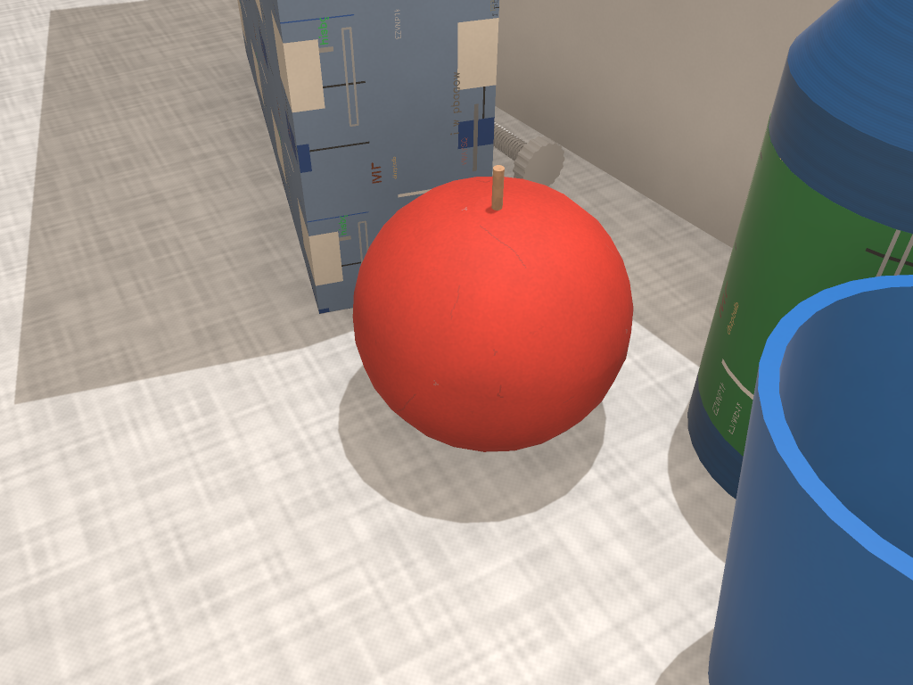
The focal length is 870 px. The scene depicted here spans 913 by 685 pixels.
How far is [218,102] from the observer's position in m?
0.36

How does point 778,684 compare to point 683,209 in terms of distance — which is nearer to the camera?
point 778,684

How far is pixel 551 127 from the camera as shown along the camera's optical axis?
1.109ft

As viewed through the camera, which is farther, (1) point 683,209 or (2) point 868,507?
(1) point 683,209

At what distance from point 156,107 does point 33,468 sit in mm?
188

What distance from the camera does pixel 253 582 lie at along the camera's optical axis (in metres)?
0.20

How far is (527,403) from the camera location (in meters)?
0.19

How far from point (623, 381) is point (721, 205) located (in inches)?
3.16

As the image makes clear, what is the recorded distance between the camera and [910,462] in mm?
165

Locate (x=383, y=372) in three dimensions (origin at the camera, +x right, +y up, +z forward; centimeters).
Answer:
(-1.7, -0.7, 19.9)

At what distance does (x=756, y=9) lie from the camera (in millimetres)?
246

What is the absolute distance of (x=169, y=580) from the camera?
0.20m

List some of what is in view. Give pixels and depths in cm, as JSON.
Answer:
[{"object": "bolt", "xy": [530, 156], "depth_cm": 30.1}]

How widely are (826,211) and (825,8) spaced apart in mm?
99

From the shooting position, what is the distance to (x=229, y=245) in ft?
0.95

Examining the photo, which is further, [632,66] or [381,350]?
[632,66]

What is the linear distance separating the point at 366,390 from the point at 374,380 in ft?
0.12

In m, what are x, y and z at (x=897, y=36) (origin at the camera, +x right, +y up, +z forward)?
(0.074, 0.051, 0.145)
